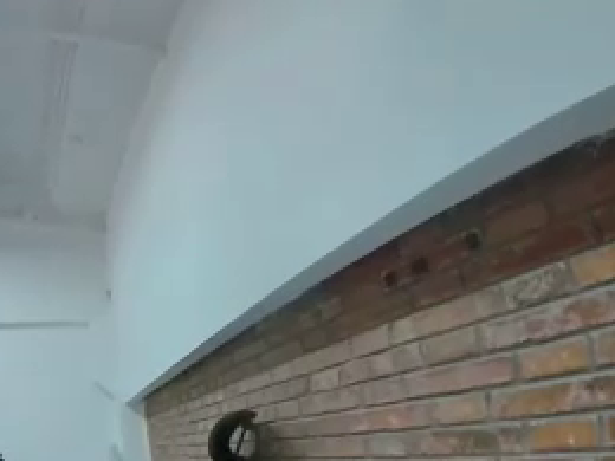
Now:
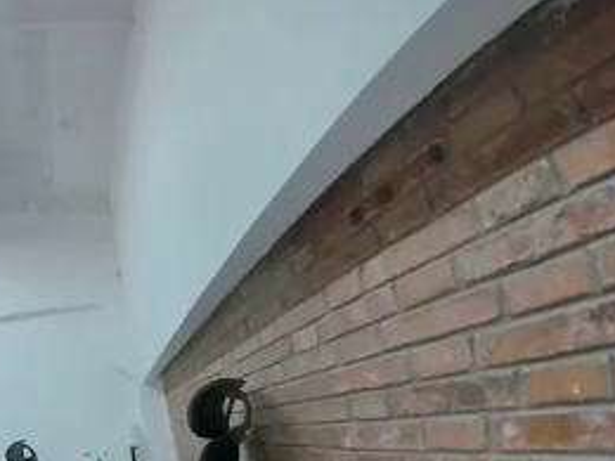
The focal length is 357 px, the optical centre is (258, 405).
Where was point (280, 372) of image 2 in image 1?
[293, 408]
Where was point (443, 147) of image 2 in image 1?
[479, 237]
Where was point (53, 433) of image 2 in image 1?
[31, 450]
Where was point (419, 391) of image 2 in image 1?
[438, 435]
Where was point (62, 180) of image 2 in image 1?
[62, 194]
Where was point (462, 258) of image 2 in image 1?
[485, 330]
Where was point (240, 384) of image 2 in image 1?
[252, 416]
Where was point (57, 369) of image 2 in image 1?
[39, 384]
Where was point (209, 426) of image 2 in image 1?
[224, 455]
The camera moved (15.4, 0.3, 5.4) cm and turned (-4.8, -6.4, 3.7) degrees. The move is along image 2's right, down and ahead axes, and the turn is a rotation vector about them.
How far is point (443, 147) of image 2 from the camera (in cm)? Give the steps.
Match in image 1: (479, 237)
Lens distortion: too large to triangulate
Depth ≈ 40.1 cm
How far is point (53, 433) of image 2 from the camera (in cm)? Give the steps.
Match in image 1: (31, 450)
Lens distortion: too large to triangulate
Depth ≈ 230.3 cm
